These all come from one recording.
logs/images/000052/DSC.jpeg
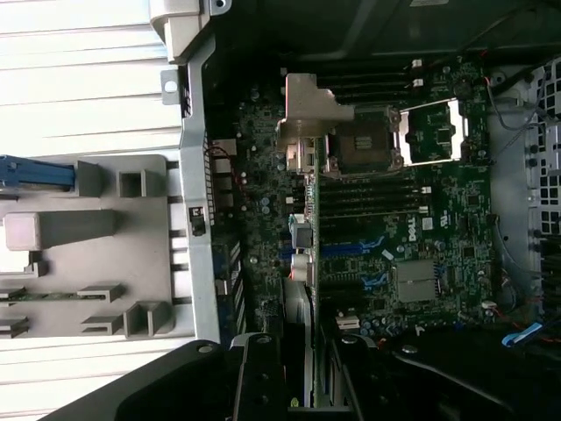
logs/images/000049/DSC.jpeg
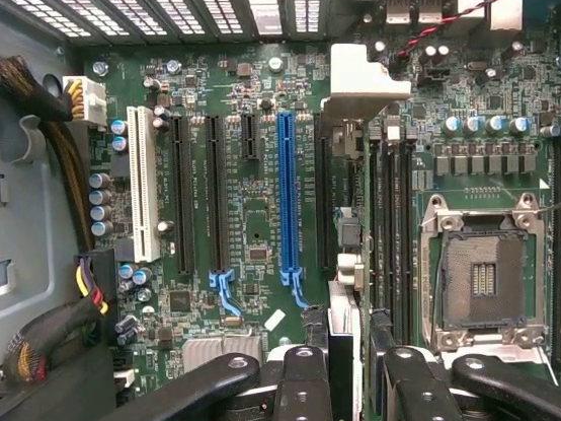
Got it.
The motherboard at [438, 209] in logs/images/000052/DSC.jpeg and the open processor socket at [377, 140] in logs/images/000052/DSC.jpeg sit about 10.5 cm from each other.
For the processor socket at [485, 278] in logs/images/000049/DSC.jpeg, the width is 7.7 cm.
